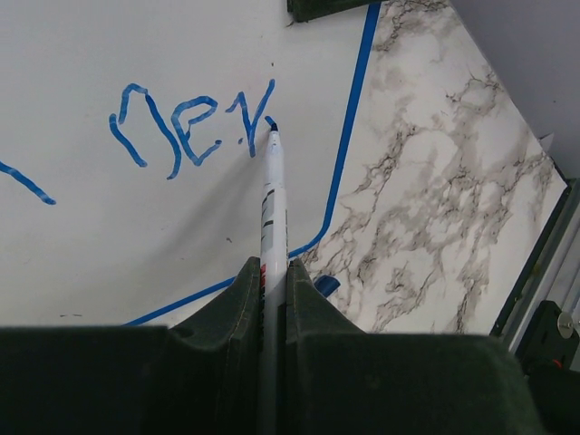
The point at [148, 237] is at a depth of 15.9 centimeters.
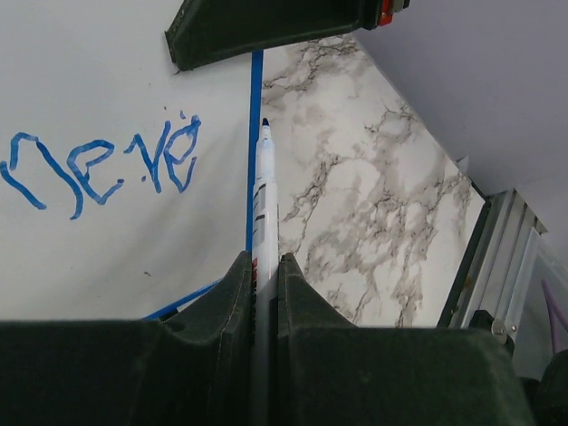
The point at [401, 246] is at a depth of 38.7 centimeters.
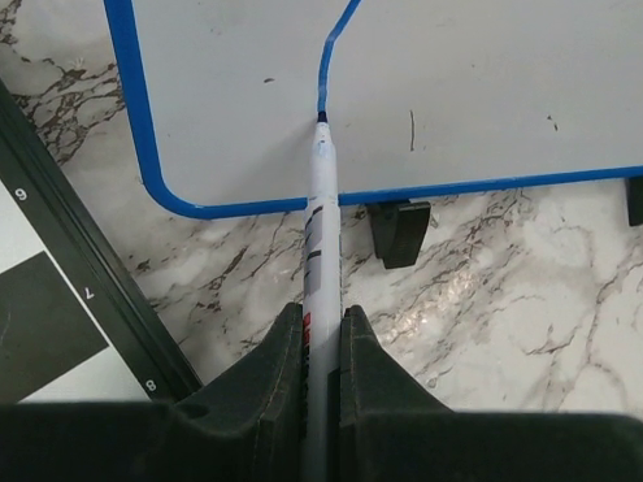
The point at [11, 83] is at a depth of 17.9 centimeters.
